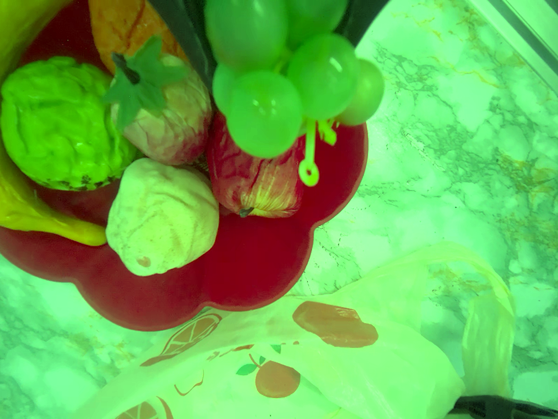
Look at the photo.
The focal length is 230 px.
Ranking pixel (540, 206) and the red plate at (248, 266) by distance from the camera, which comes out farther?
pixel (540, 206)

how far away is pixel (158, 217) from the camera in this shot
~12.7cm

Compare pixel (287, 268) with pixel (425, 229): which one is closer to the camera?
pixel (287, 268)

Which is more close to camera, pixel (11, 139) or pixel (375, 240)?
pixel (11, 139)

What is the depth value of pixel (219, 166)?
~13.5cm

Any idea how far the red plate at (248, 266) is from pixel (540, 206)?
~26.3cm

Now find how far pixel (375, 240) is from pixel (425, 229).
~4.6cm

